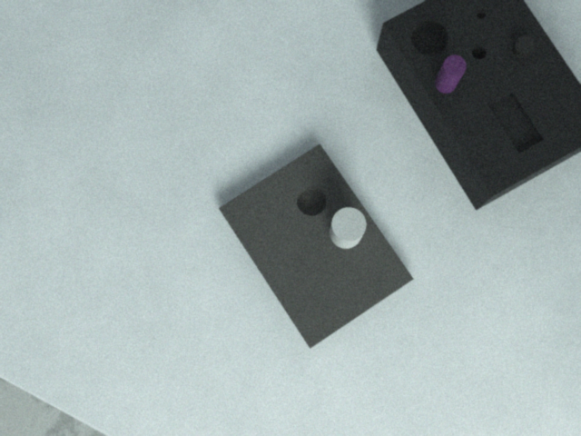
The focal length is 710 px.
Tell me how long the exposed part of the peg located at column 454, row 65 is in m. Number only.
0.035
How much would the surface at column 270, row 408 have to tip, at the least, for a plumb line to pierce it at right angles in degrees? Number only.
0
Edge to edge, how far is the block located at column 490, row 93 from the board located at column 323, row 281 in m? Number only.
0.081
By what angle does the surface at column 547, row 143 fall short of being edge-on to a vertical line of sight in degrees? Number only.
89
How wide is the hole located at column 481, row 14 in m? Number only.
0.007
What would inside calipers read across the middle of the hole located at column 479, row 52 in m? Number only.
0.012
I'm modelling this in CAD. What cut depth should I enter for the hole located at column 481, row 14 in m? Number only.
0.005
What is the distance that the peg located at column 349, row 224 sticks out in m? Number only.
0.037
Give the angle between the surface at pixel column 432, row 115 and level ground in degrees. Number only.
90
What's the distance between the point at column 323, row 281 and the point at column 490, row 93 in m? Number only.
0.206
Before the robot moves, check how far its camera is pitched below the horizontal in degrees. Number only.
79
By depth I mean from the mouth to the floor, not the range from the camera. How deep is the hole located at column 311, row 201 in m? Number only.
0.011
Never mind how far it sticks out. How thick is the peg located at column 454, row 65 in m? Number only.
0.018
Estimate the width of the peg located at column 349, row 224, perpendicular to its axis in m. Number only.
0.027
